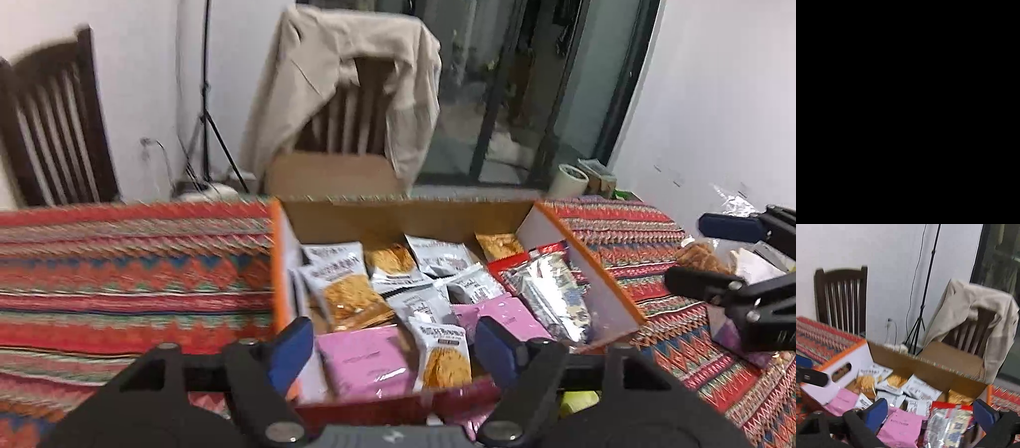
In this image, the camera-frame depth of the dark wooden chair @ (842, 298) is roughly 97cm.
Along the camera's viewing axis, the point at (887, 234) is 112cm out.
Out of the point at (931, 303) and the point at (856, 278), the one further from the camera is the point at (931, 303).
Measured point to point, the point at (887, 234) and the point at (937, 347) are 91cm apart.
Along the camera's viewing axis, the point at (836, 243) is 80cm out.
